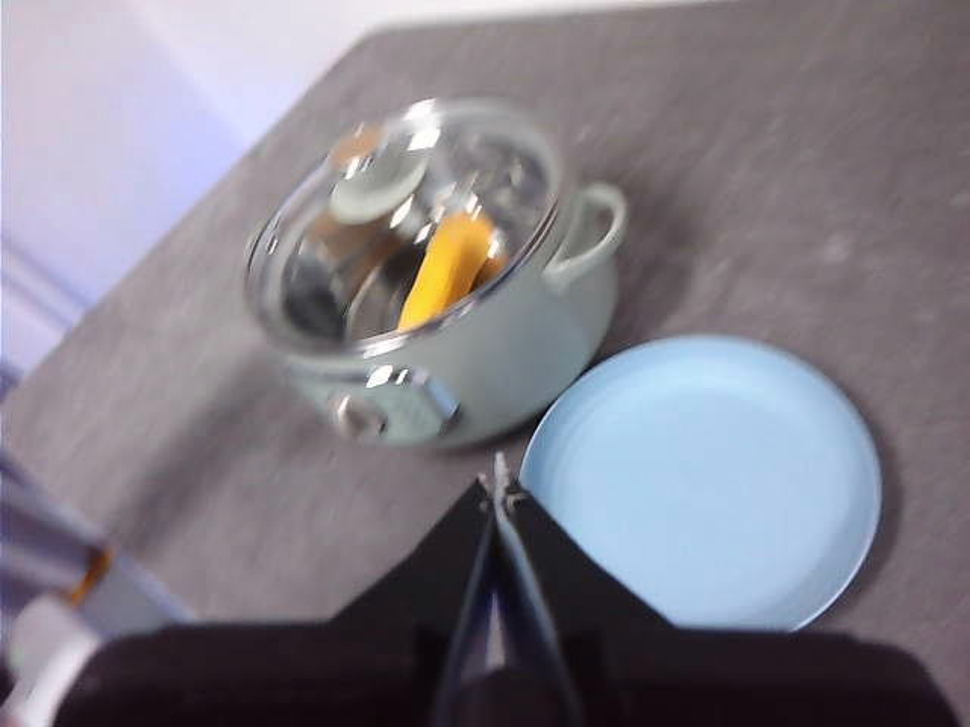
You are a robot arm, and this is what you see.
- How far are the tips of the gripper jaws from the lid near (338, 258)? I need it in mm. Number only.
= 436
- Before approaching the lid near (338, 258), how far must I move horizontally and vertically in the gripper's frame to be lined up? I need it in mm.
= left: 124; down: 46
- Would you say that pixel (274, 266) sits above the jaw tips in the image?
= yes
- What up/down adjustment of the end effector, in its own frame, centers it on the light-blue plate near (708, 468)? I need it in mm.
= down: 137
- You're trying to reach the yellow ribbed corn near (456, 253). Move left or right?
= left
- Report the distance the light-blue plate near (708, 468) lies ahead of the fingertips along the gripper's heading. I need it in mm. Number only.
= 245
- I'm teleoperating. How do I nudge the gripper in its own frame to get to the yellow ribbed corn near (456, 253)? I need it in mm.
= left: 28; down: 34; forward: 376
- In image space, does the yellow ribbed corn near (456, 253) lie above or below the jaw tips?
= above
